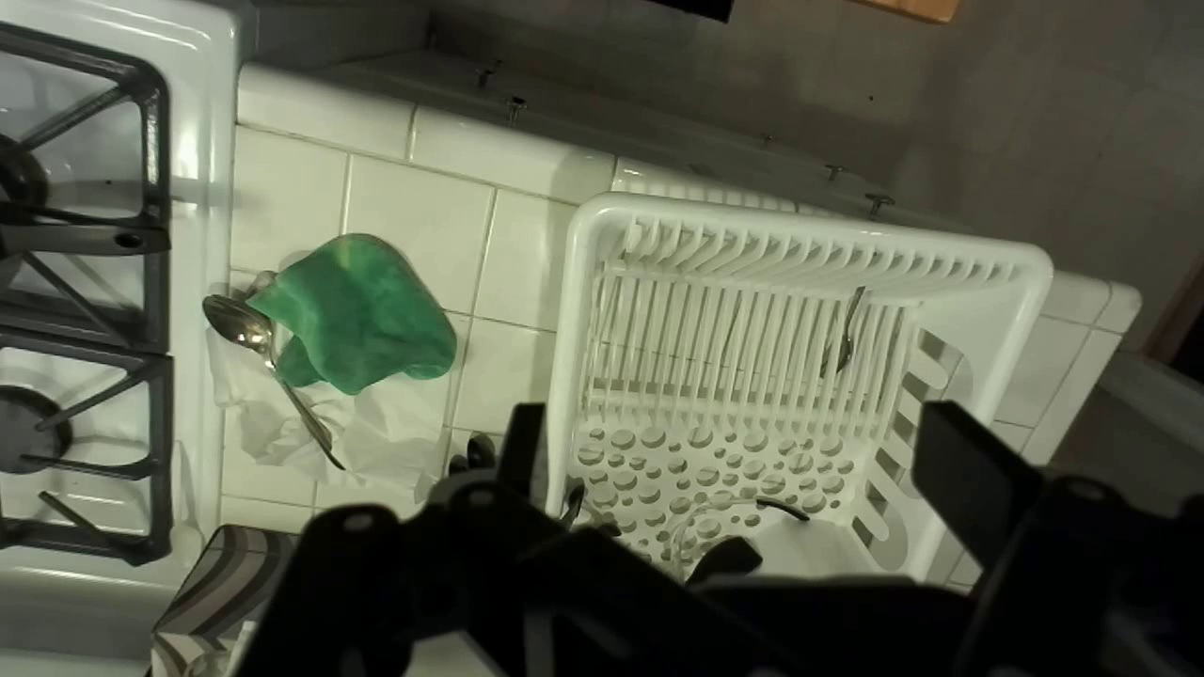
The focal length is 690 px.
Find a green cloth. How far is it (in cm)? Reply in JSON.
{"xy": [349, 297], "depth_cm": 55.5}
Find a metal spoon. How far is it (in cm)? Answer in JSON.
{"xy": [240, 322], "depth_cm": 55.1}
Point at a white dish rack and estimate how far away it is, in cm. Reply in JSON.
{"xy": [712, 417], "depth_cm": 62.9}
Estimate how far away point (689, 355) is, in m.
0.611
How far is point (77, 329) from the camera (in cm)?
56.9
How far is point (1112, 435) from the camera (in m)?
1.314
